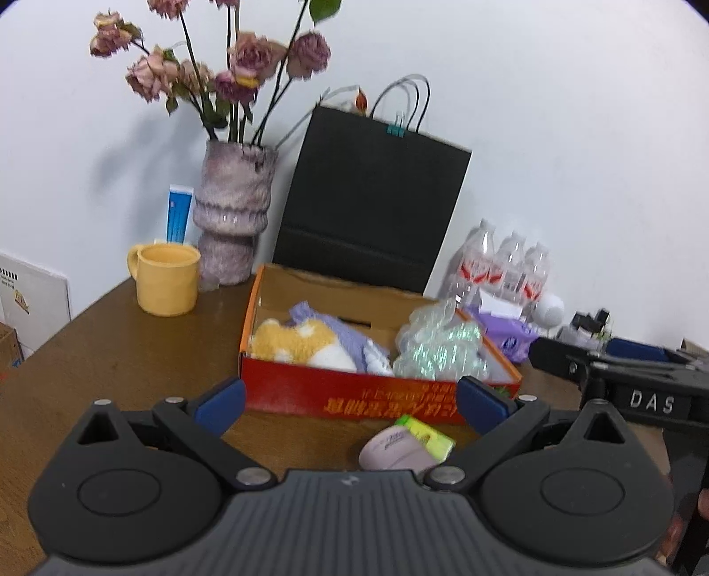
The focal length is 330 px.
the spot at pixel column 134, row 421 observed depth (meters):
0.079
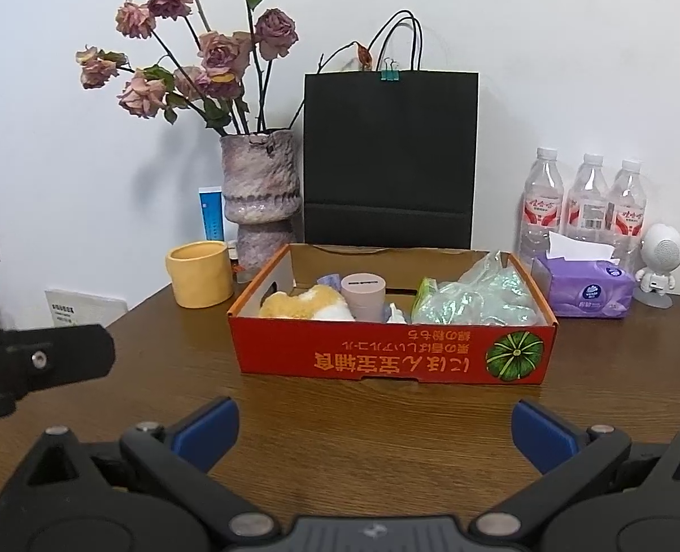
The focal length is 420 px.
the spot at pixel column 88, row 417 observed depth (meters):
0.371
